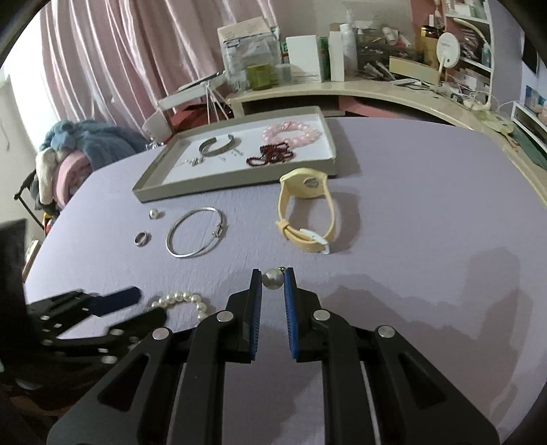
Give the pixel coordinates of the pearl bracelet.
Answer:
(180, 299)

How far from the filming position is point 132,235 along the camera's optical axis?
245 mm

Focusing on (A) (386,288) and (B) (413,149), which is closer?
(A) (386,288)

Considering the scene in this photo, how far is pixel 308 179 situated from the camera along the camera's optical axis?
19.6cm

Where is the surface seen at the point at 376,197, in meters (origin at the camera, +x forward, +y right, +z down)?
(0.208, 0.111, -0.027)

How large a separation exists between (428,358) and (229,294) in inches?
6.70

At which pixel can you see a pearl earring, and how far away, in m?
(272, 279), 0.119 m

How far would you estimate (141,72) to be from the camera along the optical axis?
2.340ft

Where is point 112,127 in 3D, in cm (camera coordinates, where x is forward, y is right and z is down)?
(88.6, -94.8, -56.6)

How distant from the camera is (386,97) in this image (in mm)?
479

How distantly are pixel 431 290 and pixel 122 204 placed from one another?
0.451 m

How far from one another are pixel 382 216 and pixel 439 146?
0.708 feet

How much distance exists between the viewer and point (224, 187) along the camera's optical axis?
26.0cm

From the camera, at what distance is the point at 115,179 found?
1.322 feet

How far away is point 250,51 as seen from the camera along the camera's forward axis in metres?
0.559

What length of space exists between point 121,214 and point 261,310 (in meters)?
0.291

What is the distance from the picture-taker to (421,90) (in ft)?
1.668

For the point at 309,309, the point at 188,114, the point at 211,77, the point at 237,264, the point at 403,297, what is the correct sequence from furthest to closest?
the point at 188,114, the point at 211,77, the point at 237,264, the point at 403,297, the point at 309,309

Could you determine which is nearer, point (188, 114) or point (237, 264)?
point (237, 264)
